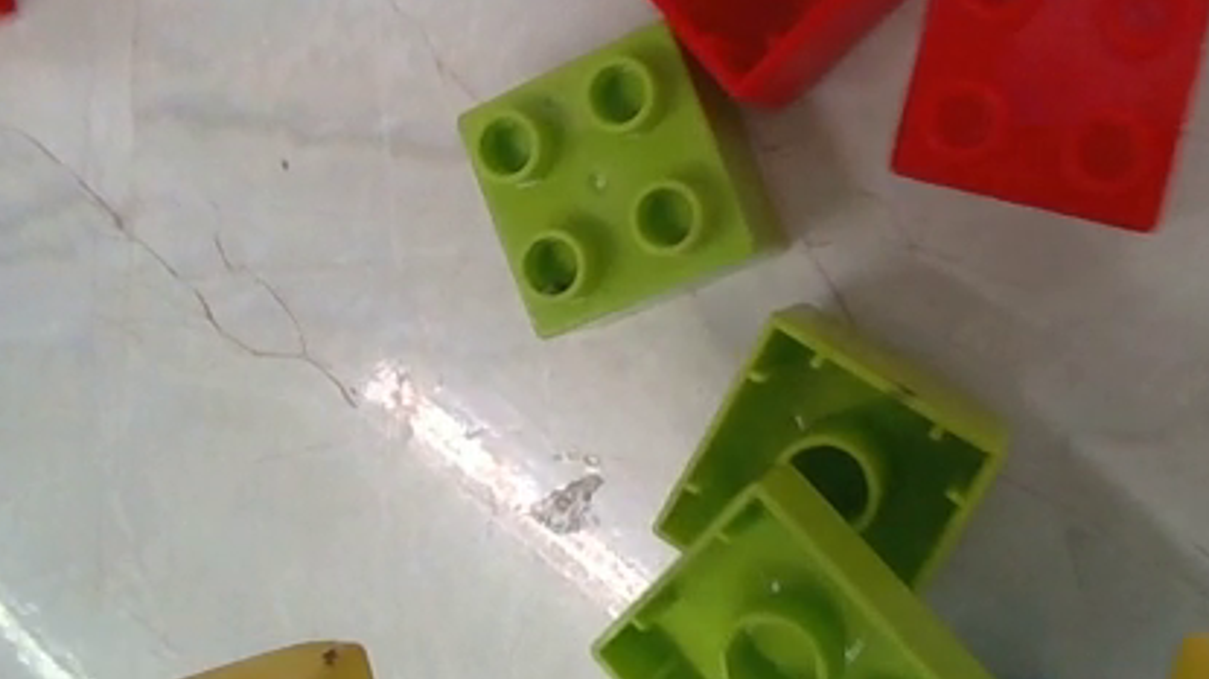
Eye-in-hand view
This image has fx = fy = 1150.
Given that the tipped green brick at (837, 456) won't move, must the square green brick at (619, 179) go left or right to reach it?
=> right
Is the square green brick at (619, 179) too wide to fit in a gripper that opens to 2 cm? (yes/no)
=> Yes.
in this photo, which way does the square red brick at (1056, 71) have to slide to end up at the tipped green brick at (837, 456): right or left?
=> left
